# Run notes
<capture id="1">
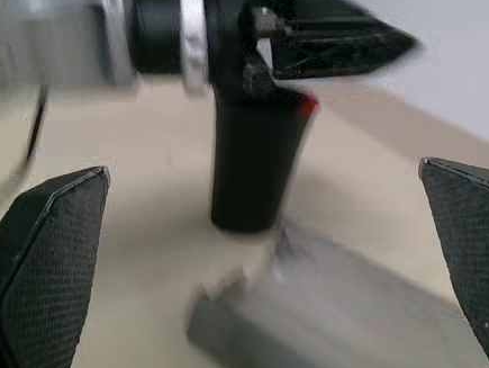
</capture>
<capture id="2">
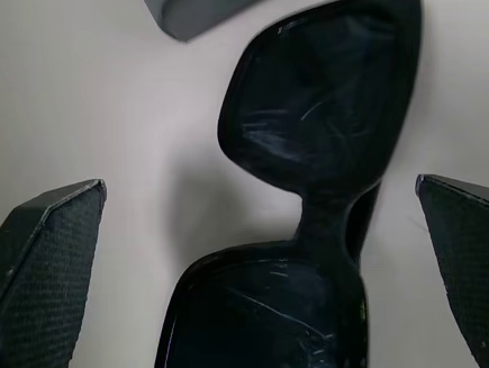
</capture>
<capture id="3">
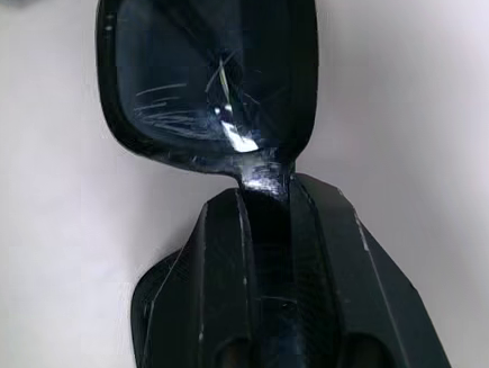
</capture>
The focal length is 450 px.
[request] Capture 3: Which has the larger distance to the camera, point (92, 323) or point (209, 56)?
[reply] point (92, 323)
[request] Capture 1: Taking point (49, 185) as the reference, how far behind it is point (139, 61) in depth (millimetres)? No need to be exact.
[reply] 136 mm
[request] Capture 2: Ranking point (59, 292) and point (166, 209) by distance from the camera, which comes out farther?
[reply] point (166, 209)
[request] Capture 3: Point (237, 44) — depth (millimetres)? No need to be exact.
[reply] 97 mm
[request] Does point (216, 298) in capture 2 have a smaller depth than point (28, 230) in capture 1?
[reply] no
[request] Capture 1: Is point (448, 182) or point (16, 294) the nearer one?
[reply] point (16, 294)
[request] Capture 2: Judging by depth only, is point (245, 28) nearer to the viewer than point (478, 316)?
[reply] no
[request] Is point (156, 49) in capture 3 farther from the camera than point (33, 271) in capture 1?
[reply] yes
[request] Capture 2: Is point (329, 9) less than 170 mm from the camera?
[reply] yes
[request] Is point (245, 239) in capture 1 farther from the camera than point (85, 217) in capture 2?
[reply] yes
